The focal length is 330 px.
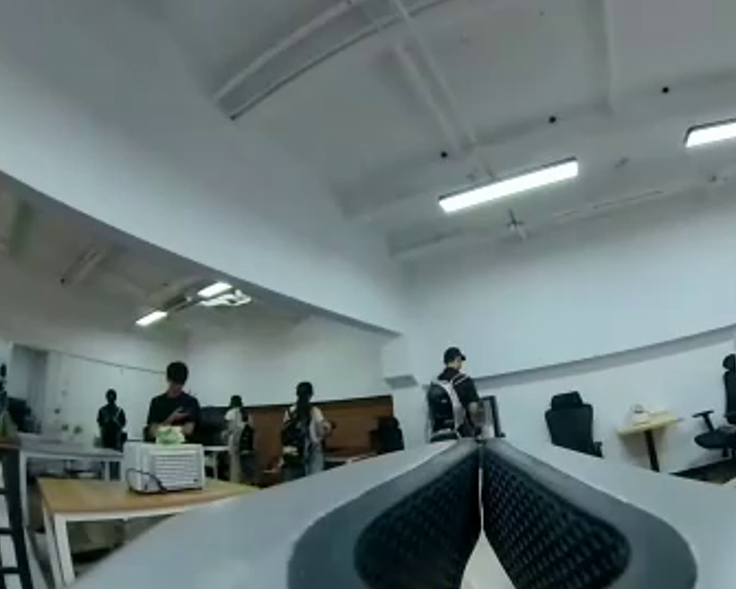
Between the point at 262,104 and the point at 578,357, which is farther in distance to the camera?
the point at 578,357

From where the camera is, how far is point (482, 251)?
365.1 cm

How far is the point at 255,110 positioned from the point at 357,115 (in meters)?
0.790

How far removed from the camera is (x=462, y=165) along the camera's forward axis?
281.4 cm

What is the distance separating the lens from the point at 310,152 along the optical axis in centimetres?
287.1

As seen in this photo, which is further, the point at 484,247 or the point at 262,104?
the point at 484,247

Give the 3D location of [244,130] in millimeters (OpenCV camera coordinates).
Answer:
(-997, -1225, 2453)

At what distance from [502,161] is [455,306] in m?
1.719

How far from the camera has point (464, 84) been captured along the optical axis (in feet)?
6.822

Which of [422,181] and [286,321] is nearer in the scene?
[422,181]

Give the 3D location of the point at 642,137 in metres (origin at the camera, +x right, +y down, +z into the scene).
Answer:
(2.310, -1.408, 2.036)

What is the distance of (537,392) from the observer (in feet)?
10.026

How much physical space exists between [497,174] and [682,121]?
1.735 meters

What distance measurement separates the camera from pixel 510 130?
7.897 feet

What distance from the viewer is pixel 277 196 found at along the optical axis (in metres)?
2.662

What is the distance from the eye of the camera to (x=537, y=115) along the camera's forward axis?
2214 millimetres

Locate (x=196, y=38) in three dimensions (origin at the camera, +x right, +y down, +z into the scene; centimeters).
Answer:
(-125.4, -163.8, 187.8)

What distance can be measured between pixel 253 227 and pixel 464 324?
237.6cm

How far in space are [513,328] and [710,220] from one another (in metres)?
2.495

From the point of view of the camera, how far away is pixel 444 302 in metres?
3.796

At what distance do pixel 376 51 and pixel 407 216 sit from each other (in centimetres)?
187.9
